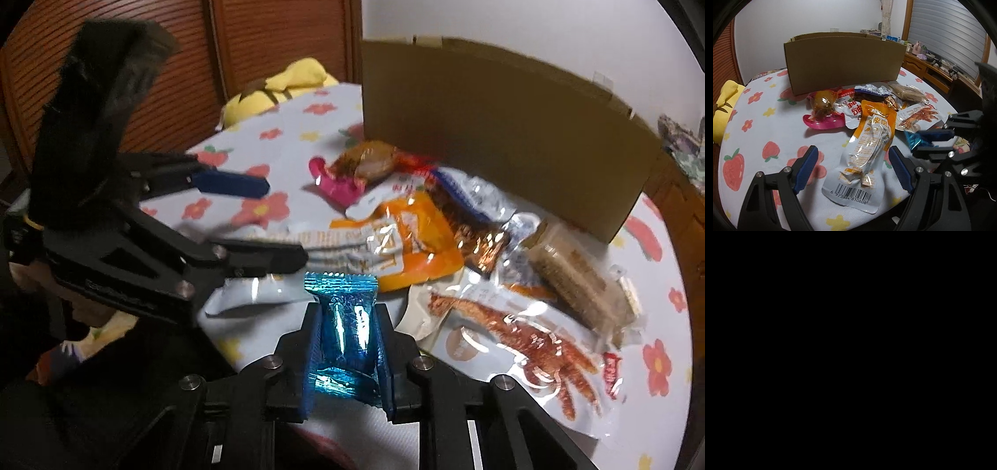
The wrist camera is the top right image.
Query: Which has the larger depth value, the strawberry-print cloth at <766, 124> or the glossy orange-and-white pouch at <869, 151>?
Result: strawberry-print cloth
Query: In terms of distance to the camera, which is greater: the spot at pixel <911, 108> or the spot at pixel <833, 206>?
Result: spot at pixel <911, 108>
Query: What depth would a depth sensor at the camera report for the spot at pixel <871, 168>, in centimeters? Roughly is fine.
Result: 12
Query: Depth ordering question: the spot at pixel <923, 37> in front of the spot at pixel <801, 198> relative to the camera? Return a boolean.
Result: false
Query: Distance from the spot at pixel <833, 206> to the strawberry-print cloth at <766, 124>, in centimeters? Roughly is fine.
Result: 18
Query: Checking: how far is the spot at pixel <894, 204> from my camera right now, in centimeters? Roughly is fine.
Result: 10
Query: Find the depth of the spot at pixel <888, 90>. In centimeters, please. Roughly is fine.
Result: 26
